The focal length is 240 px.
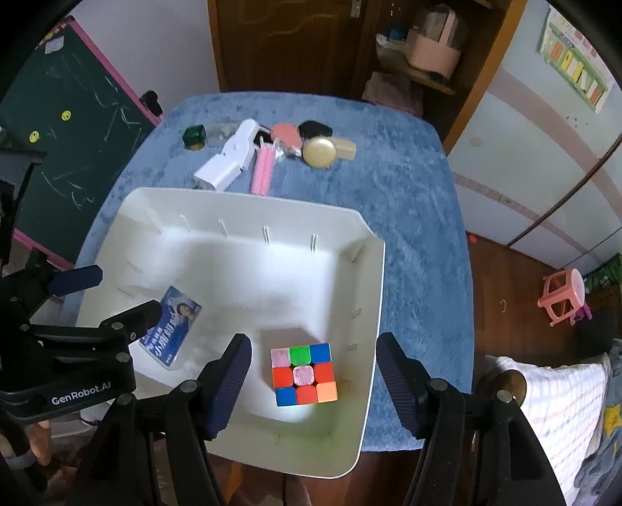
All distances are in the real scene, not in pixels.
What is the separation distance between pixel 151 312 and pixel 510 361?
70.2 centimetres

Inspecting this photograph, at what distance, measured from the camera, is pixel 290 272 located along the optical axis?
28.8cm

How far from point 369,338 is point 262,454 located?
141 mm

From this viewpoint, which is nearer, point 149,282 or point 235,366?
point 235,366

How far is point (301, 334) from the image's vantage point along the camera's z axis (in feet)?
0.863

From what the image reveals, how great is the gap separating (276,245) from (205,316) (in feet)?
0.411

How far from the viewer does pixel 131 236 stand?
0.795 ft

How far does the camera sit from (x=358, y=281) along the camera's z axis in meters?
0.275

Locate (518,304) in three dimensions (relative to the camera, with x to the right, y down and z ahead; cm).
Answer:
(119.7, 17.0, 102.7)

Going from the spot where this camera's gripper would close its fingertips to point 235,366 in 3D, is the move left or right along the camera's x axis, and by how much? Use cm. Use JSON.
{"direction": "left", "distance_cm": 3.5}

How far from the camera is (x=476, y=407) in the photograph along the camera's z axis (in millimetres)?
63

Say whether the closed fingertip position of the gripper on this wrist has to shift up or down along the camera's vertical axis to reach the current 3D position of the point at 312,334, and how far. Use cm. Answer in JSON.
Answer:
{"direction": "down", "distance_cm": 3.0}

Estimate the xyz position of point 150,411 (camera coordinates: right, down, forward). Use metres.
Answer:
(-0.058, 0.048, 0.060)

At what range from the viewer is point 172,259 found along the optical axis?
0.933 feet

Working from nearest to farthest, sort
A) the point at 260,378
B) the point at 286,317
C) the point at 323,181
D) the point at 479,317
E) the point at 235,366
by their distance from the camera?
the point at 235,366
the point at 260,378
the point at 286,317
the point at 323,181
the point at 479,317

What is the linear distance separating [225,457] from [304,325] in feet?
0.543

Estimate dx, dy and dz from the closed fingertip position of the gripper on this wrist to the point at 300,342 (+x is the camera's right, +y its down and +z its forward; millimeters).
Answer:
(-17, 39, 131)

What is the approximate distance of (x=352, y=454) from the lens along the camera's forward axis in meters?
0.153

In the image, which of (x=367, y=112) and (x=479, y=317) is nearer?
(x=367, y=112)

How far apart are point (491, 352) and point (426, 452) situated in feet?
4.148

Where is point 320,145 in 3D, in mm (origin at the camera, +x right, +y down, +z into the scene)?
(9, -197, 328)

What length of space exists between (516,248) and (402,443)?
152.4cm

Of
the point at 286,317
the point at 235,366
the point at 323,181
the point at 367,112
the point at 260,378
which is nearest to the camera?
the point at 235,366

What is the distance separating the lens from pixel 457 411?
59 millimetres

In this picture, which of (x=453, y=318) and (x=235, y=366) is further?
(x=453, y=318)

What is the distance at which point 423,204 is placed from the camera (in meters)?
0.345

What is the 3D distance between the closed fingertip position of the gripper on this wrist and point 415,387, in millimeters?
65
